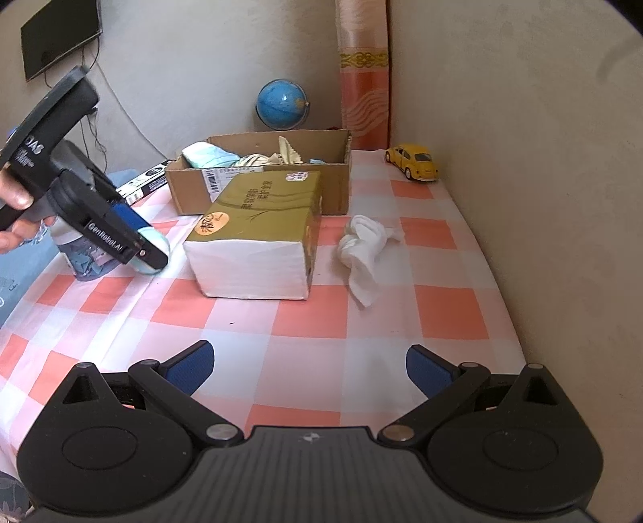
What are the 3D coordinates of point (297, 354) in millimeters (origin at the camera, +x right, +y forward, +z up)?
(-9, 203, -54)

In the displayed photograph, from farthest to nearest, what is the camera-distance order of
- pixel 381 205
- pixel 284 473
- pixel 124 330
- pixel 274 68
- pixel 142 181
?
1. pixel 274 68
2. pixel 142 181
3. pixel 381 205
4. pixel 124 330
5. pixel 284 473

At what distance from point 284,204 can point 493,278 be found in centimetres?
20.3

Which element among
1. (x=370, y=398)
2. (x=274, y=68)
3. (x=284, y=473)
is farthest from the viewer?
(x=274, y=68)

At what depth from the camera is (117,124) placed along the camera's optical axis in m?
1.204

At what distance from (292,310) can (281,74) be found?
4.063ft

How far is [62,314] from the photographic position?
245 mm

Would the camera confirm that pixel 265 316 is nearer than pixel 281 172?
Yes

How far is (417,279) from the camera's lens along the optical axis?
250 mm

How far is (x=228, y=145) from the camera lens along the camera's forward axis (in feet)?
1.398

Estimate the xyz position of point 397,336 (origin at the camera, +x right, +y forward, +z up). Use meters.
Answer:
(0.061, 0.207, -0.044)

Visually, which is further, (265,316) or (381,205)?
(381,205)

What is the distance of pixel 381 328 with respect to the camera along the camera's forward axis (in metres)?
0.214

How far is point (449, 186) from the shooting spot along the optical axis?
0.383 metres

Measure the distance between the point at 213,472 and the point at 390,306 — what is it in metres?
0.202

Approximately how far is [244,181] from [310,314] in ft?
0.499

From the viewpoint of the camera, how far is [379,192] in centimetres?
38.2

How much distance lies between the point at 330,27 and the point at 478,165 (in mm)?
1112

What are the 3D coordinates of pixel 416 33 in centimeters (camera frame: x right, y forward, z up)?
(21.1, 42.5, 48.3)

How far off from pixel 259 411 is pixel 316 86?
130.3cm

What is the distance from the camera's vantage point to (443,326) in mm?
208

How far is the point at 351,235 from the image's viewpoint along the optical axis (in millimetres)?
260

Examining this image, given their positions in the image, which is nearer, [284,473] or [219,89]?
[284,473]
